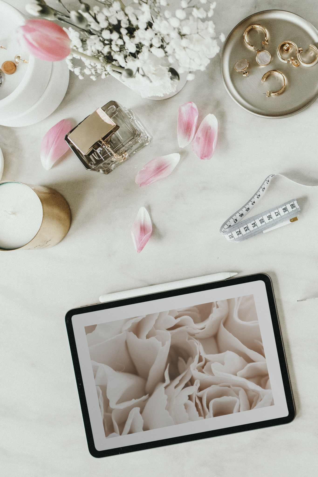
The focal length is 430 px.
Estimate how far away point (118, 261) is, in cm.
52.0
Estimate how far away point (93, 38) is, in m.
0.397
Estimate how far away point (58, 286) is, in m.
0.523
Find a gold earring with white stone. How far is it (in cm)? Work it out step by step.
Pixel: (261, 53)
Opposite edges: (252, 25), (265, 65)
Span in pixels = √((265 − 252)² + (65 − 25)²) = 42 px
Real span ≈ 4.9 cm
Distance = focal length × real span / span in pixels = 430 × 4.9 / 42 = 50.2 cm
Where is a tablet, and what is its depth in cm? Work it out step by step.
Pixel: (179, 365)
Opposite edges: (78, 386), (282, 345)
Span in pixels = √((282 − 78)² + (386 − 345)²) = 208 px
Real span ≈ 24.6 cm
Distance = focal length × real span / span in pixels = 430 × 24.6 / 208 = 50.9 cm
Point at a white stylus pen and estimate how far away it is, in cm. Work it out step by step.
Pixel: (166, 286)
Opposite edges: (99, 299), (236, 273)
Span in pixels = √((236 − 99)² + (299 − 273)²) = 139 px
Real span ≈ 16.6 cm
Distance = focal length × real span / span in pixels = 430 × 16.6 / 139 = 51.4 cm
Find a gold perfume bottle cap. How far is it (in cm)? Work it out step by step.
Pixel: (92, 131)
Opposite edges: (74, 145), (109, 117)
Span in pixels = √((109 − 74)² + (145 − 117)²) = 45 px
Real span ≈ 4.7 cm
Distance = focal length × real span / span in pixels = 430 × 4.7 / 45 = 44.9 cm
